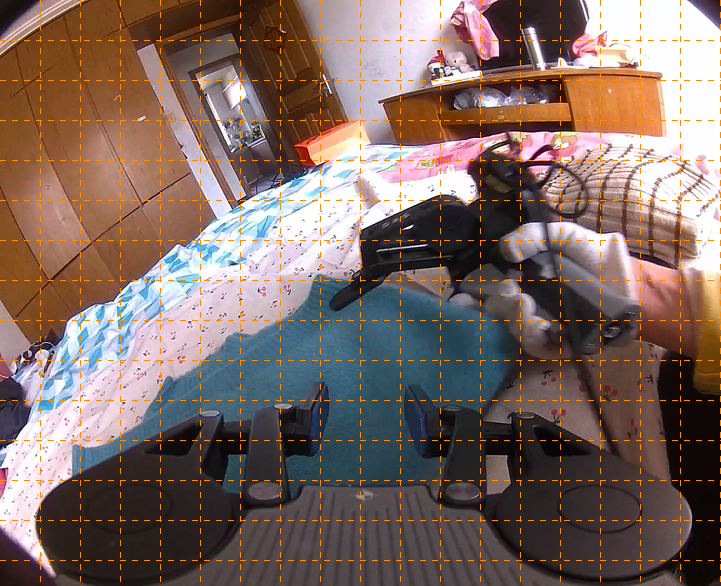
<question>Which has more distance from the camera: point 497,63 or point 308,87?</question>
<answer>point 308,87</answer>
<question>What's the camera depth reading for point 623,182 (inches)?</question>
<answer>8.4 in</answer>
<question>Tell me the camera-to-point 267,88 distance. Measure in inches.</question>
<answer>98.6 in</answer>
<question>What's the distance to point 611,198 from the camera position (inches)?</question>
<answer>8.7 in</answer>
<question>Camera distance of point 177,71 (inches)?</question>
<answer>104.4 in</answer>
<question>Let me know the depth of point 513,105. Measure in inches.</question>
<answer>38.3 in</answer>
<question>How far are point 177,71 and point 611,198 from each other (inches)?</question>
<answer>169.5 in</answer>
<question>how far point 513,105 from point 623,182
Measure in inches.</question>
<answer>41.3 in</answer>
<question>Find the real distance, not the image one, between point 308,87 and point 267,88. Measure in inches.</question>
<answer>23.1 in</answer>
